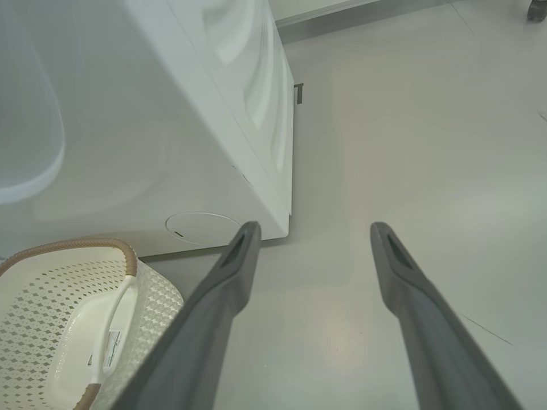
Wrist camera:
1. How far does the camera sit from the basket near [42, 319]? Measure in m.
0.499 m
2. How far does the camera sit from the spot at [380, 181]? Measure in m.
0.499 m
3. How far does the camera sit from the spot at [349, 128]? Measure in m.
0.619 m
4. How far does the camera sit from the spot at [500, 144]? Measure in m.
0.454 m
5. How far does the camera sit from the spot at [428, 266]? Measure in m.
0.373 m
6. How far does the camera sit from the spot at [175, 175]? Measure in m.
0.332 m
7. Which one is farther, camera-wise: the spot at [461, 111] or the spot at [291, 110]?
The spot at [291, 110]
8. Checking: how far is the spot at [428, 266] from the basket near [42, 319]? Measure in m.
0.648 m
